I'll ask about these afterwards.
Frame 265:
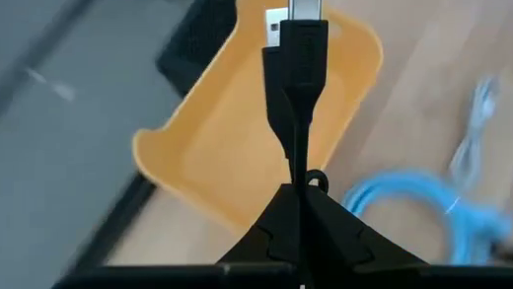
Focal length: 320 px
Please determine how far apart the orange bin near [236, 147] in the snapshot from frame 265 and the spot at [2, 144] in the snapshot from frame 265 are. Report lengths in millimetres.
1340 mm
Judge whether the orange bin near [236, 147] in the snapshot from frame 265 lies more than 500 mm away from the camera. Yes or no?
no
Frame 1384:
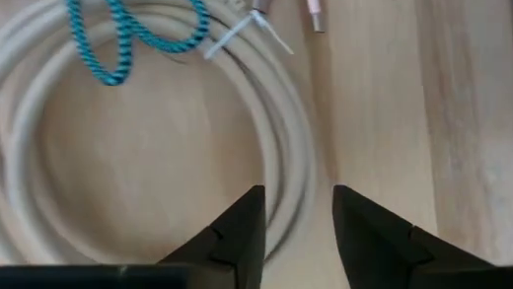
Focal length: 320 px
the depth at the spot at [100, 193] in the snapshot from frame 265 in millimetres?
1165 mm
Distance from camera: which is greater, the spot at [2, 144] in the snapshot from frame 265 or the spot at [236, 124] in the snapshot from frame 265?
the spot at [2, 144] in the snapshot from frame 265
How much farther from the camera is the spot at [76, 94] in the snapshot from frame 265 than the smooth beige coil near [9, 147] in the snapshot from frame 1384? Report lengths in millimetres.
1178 mm
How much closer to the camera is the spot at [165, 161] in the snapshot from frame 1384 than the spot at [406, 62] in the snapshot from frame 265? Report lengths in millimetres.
204 mm
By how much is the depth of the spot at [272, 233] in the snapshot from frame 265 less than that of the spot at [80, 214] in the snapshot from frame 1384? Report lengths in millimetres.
77 mm
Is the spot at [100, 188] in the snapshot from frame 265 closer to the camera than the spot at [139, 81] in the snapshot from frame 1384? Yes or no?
no
